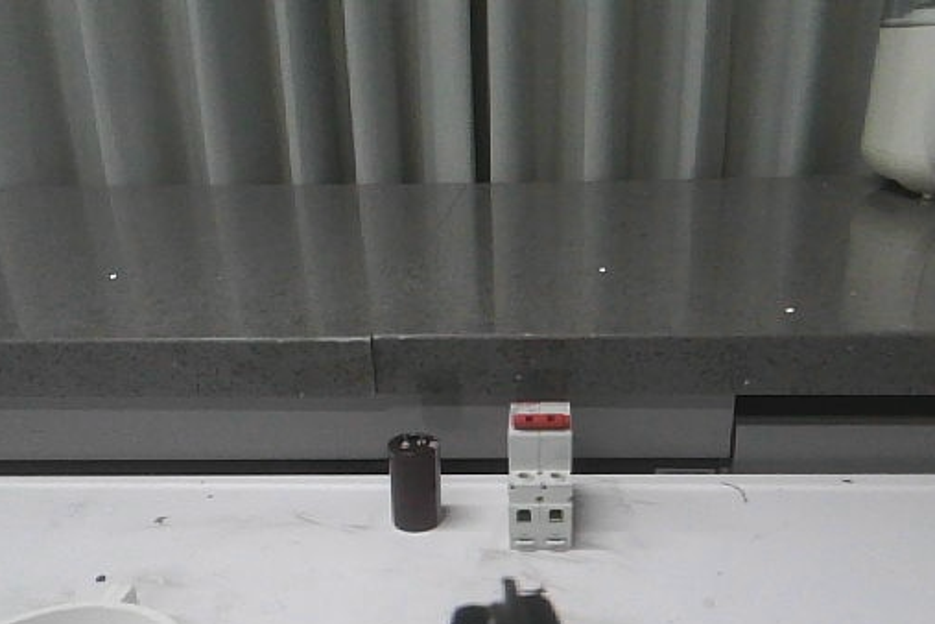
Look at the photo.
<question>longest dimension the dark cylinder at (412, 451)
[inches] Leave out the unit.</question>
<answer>2.2</answer>
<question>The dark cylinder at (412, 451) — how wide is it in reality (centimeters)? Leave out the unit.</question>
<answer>2.7</answer>
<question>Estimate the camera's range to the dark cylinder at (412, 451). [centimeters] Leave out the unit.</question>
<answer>51.2</answer>
